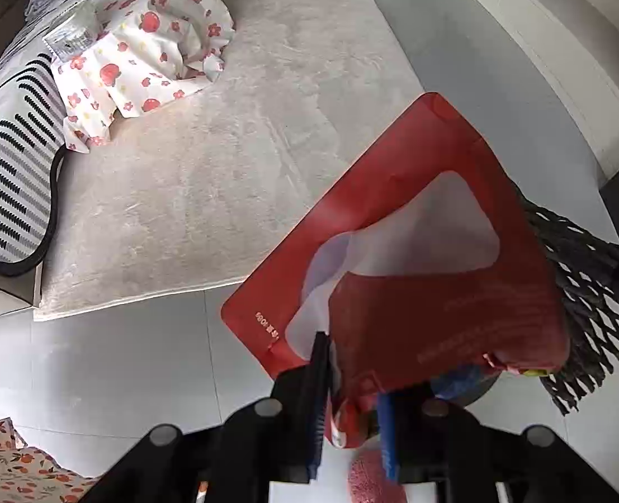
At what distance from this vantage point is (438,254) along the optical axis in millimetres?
112

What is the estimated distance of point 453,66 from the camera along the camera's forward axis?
98.7 cm

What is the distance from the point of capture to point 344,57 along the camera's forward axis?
3.474 ft

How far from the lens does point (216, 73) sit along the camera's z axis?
113.3 centimetres

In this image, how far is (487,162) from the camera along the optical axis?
0.135 metres

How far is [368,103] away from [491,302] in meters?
0.984

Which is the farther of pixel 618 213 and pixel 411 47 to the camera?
pixel 411 47

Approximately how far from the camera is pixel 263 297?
0.176 metres

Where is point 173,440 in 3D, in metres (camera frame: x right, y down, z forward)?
(-0.031, 0.041, 0.064)

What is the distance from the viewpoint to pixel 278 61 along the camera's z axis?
110.2 centimetres

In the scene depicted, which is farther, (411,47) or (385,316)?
(411,47)

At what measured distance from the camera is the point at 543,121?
0.854 meters

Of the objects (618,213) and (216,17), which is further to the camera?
(216,17)

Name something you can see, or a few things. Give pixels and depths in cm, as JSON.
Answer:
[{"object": "rug", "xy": [216, 147], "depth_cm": 99.2}, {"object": "red pouch", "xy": [406, 259], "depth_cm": 11.2}, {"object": "draped desk", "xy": [143, 41], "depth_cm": 84.6}]

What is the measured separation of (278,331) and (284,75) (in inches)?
43.37

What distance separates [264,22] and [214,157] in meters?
0.748

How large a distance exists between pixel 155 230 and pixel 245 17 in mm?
1071

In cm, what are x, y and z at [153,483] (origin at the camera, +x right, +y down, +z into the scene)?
(-3.2, 4.5, 5.1)
